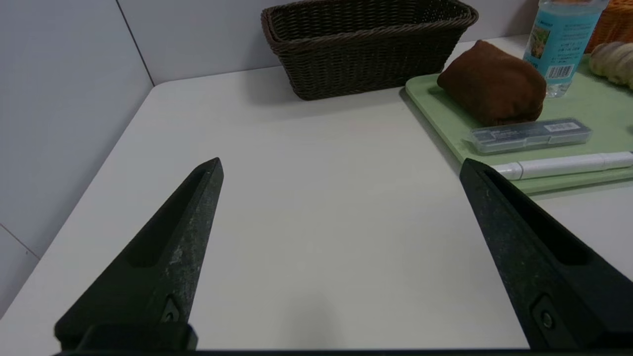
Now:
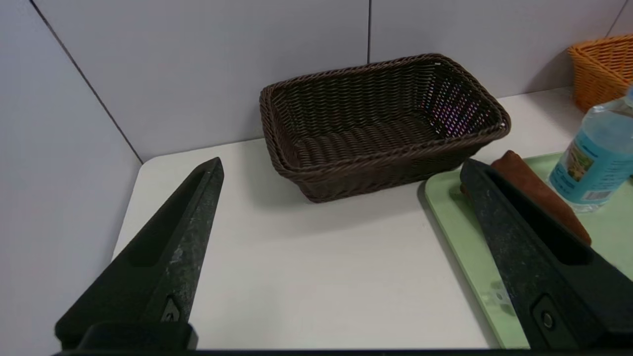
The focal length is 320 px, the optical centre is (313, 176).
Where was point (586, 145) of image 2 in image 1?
[542, 19]
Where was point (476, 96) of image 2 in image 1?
[451, 6]
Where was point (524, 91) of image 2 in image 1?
[503, 34]
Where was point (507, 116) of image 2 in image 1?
[474, 11]
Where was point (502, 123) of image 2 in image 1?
[470, 13]
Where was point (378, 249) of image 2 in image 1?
[360, 124]
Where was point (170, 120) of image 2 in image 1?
[182, 43]
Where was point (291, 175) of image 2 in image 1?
[278, 46]
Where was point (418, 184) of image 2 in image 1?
[400, 88]
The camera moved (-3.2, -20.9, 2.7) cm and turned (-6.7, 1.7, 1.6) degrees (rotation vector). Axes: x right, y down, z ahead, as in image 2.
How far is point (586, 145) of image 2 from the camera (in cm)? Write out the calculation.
In image 1: (542, 19)
Lens distortion: small
With the camera's turn undone = (542, 19) rotated by (6.7, -1.7, -1.6) degrees = (538, -33)
Shift in y = -33 − 145 = -178 px
Pixels from centre = -33 − 176 = -209 px
Depth = (focal length × move down − pixels from centre × move ahead) / shift = (320 × (-20.9) − (-209) × 2.7) / (-178) = (-6688 − (-564.3)) / (-178) = -6123.7 / (-178) = 34.4 cm
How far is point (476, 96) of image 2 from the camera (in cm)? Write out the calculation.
In image 1: (451, 6)
Lens distortion: small
With the camera's turn undone = (451, 6) rotated by (6.7, -1.7, -1.6) degrees = (444, -47)
Shift in y = -47 − 96 = -143 px
Pixels from centre = -47 − 176 = -223 px
Depth = (focal length × move down − pixels from centre × move ahead) / shift = (320 × (-20.9) − (-223) × 2.7) / (-143) = (-6688 − (-602.1)) / (-143) = -6085.9 / (-143) = 42.6 cm
